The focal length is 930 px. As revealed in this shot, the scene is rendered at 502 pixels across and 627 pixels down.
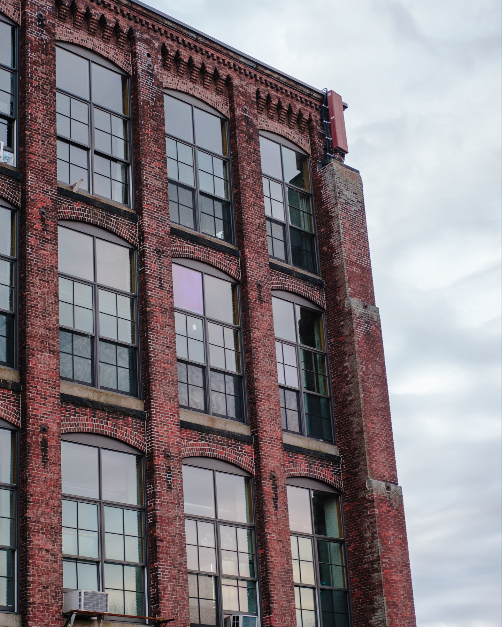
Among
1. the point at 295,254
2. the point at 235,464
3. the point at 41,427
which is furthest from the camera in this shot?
the point at 295,254

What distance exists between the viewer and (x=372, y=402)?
77.7 feet

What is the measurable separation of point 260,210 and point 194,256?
9.42ft

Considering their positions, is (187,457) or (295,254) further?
(295,254)

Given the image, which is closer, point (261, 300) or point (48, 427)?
point (48, 427)

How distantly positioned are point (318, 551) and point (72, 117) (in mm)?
11654

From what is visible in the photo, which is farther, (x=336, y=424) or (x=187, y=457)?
(x=336, y=424)

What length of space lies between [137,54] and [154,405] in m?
8.97

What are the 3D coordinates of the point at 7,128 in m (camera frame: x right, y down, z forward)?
(-5.26, -4.00, 20.02)

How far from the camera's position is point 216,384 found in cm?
2153

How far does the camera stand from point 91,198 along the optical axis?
20484 millimetres

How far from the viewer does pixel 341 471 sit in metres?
23.1

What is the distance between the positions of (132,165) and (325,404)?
7772mm

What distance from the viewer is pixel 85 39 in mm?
22094

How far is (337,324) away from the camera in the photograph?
80.5ft

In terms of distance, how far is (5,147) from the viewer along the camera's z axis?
19766 mm

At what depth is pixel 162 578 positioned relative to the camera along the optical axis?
18.2 metres

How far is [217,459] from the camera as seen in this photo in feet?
67.5

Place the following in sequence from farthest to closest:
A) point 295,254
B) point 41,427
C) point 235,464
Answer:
point 295,254, point 235,464, point 41,427

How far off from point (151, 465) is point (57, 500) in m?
2.51

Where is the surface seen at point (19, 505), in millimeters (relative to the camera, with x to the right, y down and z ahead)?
(-4202, 3490, 16844)

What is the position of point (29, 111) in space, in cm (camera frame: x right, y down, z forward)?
(-475, -433, 1991)

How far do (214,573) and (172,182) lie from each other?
30.6ft
